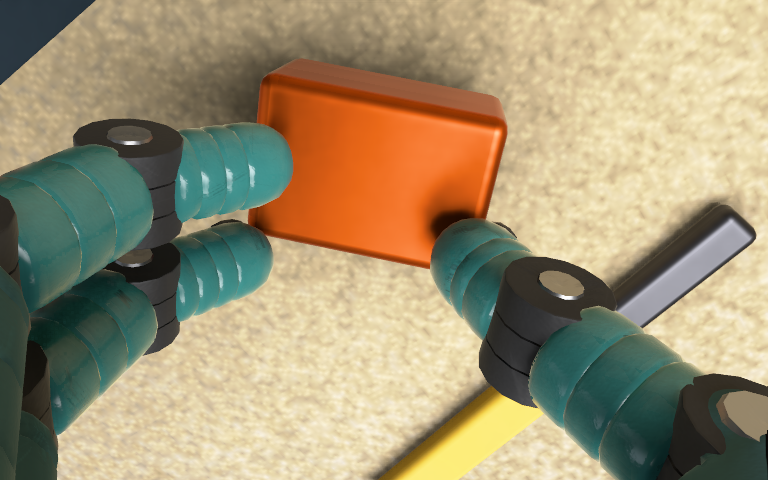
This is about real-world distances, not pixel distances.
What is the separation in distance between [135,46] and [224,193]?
72 millimetres

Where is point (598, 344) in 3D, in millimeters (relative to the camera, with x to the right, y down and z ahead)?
(31, 15, 93)

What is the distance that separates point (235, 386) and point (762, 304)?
0.521ft

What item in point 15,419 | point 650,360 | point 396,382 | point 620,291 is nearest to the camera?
point 15,419

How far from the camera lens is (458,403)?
0.204 metres

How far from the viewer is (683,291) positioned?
0.565ft

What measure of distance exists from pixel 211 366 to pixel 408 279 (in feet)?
0.230

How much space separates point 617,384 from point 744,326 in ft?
0.398

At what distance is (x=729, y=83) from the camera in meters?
0.155

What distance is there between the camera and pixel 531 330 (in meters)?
0.099

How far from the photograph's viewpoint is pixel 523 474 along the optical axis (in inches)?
8.53

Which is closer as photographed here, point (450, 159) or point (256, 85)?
point (450, 159)

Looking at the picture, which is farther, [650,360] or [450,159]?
[450,159]

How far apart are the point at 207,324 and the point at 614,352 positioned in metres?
0.136

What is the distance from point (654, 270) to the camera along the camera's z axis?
0.172 metres

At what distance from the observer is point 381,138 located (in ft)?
0.415

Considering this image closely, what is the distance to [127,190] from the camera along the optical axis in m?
0.092

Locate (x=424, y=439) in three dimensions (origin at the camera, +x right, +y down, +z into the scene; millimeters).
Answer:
(13, 66, 212)

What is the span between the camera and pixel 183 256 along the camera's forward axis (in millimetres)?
117

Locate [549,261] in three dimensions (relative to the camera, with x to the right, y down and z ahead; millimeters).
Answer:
(28, 4, 110)

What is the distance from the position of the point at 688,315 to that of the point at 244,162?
139 millimetres

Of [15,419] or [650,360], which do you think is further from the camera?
[650,360]

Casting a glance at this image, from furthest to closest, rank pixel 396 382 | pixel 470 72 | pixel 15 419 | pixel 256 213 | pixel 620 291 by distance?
pixel 396 382 > pixel 620 291 > pixel 470 72 > pixel 256 213 > pixel 15 419
